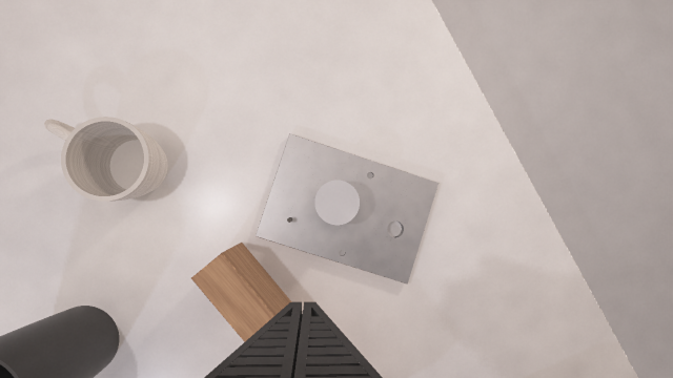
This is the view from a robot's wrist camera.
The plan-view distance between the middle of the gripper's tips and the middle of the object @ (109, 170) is 0.195 meters.
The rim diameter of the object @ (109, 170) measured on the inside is 0.067 meters.
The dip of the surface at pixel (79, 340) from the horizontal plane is 89°.
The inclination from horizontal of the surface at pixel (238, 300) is 0°.
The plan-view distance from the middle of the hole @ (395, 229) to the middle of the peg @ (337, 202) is 0.070 meters.
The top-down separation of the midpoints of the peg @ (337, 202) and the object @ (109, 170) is 0.209 meters.
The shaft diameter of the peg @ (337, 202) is 0.042 meters.
